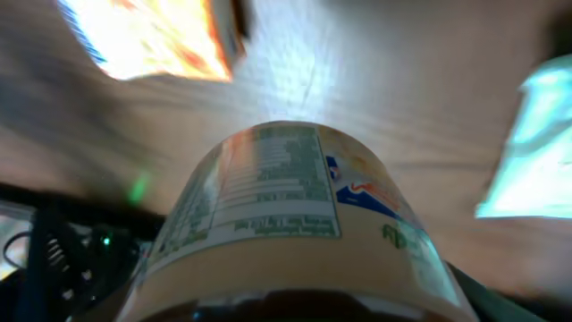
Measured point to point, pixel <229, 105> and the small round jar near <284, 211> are 13.8 cm apart.
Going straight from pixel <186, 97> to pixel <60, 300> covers 16.3 cm.
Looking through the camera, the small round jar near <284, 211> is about 6.3 cm away.
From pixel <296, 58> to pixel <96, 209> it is 34.2 cm.
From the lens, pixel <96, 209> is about 36.4 cm away.
